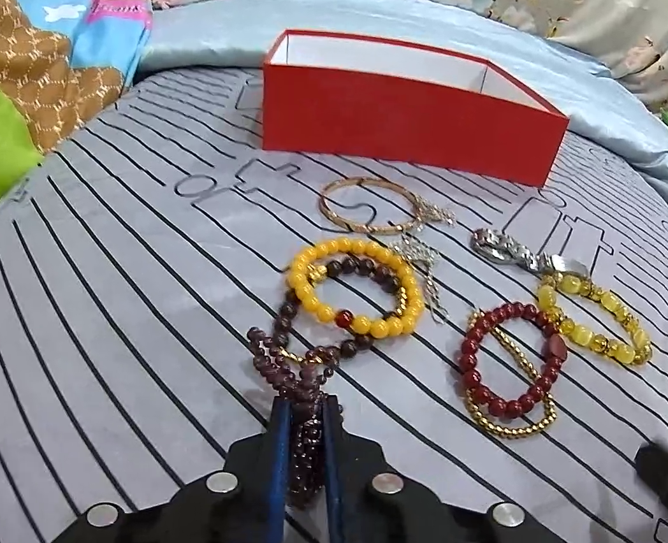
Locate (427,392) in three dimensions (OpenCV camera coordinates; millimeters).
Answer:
(38, 47, 147)

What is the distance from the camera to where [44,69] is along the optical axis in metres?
0.306

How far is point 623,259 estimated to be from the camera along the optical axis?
23.7cm

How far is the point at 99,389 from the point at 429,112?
0.825ft

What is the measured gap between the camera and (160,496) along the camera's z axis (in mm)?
104

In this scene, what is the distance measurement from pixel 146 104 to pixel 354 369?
333 mm

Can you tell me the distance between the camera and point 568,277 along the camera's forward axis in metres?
0.203

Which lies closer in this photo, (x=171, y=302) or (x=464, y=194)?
(x=171, y=302)

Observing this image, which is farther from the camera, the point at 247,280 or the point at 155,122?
the point at 155,122

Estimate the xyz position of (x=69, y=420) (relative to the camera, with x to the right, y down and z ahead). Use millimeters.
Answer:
(-99, 55, 115)

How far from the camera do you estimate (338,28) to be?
0.521 m

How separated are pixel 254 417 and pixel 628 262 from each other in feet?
0.921

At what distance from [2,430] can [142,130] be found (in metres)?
0.254

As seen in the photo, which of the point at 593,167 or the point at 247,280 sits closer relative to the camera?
the point at 247,280

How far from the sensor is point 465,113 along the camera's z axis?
0.816 ft

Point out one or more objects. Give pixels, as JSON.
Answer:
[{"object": "dark purple bead string", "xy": [304, 452]}, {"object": "red bead bracelet", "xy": [511, 363]}, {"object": "pale blue quilt", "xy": [623, 101]}, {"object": "yellow bead bracelet", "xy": [355, 293]}, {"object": "pale yellow bracelet", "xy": [594, 322]}, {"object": "gold bangle", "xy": [368, 202]}]

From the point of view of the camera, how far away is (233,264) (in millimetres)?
183

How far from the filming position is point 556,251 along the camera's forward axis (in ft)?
0.750
